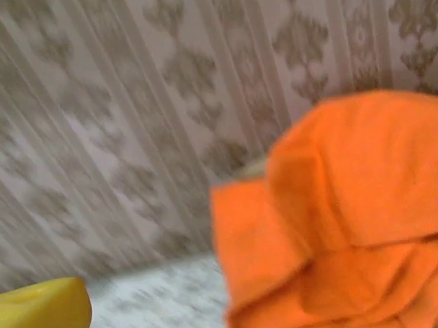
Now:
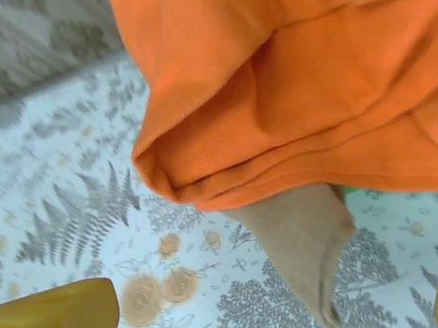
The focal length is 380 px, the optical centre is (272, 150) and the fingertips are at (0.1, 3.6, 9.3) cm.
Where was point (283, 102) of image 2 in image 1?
[317, 297]
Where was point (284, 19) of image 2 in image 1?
[322, 249]
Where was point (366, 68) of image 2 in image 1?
[369, 284]
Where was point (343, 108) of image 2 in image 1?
[354, 307]
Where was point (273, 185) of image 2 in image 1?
out of view
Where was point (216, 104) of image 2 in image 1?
[278, 291]
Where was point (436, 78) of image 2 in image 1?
[410, 295]
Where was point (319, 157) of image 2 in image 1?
out of view
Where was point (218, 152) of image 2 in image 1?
[274, 323]
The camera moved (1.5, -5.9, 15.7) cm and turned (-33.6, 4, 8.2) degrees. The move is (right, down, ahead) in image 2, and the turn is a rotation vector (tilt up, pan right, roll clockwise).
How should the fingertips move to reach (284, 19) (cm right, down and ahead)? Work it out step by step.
In image 1: (322, 249)
Lens distortion: small
Without the rotation = (322, 249) rotated by (33.6, -4, -8.2) degrees = (293, 13)
Disparity in x = 293 − 284 = 9 px, too small to triangulate
Depth by eye ≈ 24.5 cm
Right of the camera = (x − centre x) × depth ÷ focal length = (284 − 272) × 24.5 ÷ 380 = 0.8 cm
Down from the camera = (y − centre y) × depth ÷ focal length = (19 − 150) × 24.5 ÷ 380 = -8.4 cm
From the fingertips = (right, down, depth) − fingertips = (0.8, -8.4, 24.5) − (0.1, 3.6, 9.3) = (0.7, -12.0, 15.2) cm
Is that point where the fingertips would close? no
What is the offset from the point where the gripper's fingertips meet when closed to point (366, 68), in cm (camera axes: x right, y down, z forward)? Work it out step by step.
In image 1: (369, 284)
Lens distortion: small, but there's too little parallax to triangulate reliably
Depth by eye ≈ 22.5 cm
Right of the camera = (x − centre x) × depth ÷ focal length = (366 − 272) × 22.5 ÷ 380 = 5.6 cm
Down from the camera = (y − centre y) × depth ÷ focal length = (68 − 150) × 22.5 ÷ 380 = -4.9 cm
From the fingertips = (right, down, depth) − fingertips = (5.6, -4.9, 22.5) − (0.1, 3.6, 9.3) = (5.5, -8.5, 13.2) cm
Is that point where the fingertips would close? no
